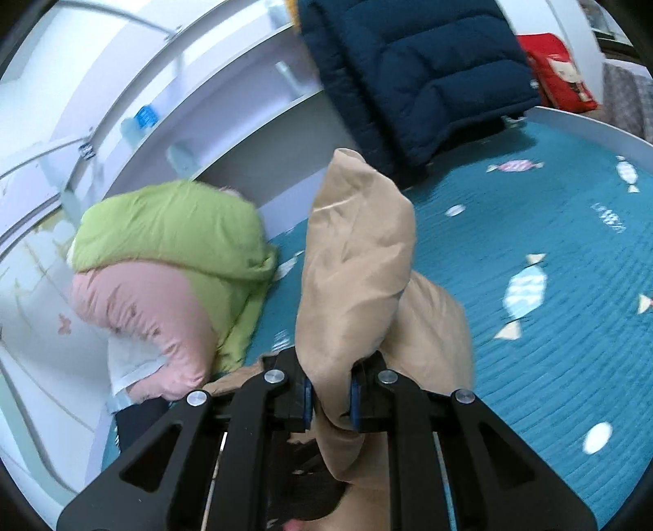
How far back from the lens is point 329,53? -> 37.4 cm
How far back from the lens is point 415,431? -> 5.4 cm
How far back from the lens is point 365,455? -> 10.0 cm
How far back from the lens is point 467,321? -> 34.1 cm
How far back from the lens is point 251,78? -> 63.0 cm
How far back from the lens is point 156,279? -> 46.0 cm
